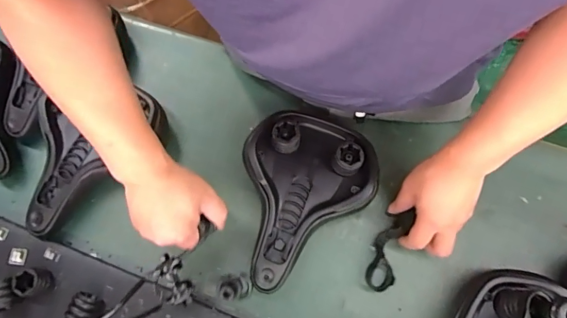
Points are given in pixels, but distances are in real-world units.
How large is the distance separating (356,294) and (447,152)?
232mm

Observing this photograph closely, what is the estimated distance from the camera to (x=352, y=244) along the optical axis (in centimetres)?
59.1

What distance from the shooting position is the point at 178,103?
661mm

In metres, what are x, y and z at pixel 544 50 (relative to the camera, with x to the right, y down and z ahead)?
(0.219, -0.092, 0.354)

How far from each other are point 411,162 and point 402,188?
110 mm

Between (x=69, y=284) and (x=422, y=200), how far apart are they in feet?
1.60

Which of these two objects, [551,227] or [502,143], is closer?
[502,143]

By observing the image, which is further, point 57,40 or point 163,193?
point 163,193

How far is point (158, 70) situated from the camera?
2.206ft

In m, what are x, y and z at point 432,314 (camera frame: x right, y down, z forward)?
(0.200, 0.211, 0.567)

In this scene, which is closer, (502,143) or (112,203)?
(502,143)

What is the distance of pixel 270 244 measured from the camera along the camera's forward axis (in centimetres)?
54.9

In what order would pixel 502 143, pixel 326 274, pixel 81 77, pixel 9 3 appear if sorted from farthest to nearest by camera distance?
1. pixel 326 274
2. pixel 502 143
3. pixel 81 77
4. pixel 9 3

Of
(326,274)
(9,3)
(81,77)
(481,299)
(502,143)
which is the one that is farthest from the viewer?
(326,274)

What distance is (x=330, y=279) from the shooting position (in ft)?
1.89

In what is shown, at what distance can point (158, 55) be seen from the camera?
2.248ft

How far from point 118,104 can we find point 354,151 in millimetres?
301

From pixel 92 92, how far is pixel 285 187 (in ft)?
0.93

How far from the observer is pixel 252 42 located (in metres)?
0.36

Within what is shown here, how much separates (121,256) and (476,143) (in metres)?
0.49

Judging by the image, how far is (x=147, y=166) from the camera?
0.42 m

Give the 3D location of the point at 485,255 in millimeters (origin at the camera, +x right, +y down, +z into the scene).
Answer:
(283, 136, 591)

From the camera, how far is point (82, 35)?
34.8 cm
